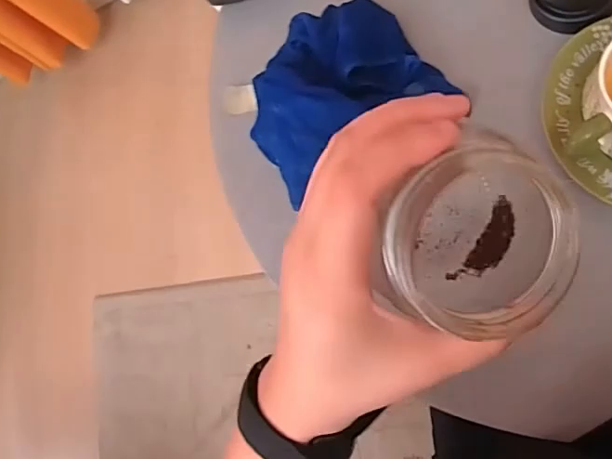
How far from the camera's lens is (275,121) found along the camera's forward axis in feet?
1.392

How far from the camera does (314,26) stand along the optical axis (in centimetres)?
44.3

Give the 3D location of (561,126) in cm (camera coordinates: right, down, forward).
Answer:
(17.3, -7.4, 36.7)

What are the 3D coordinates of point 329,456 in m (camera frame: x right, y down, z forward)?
(0.006, 0.109, 0.267)

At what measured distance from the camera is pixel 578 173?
35.1 centimetres

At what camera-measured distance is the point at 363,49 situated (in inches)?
16.68

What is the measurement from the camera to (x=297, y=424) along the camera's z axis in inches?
9.94

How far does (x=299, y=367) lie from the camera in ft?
0.772

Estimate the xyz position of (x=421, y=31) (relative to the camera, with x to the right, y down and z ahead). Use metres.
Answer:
(0.091, -0.172, 0.473)

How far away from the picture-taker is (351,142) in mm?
205

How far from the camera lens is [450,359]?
0.224m

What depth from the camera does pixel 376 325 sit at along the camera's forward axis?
215mm
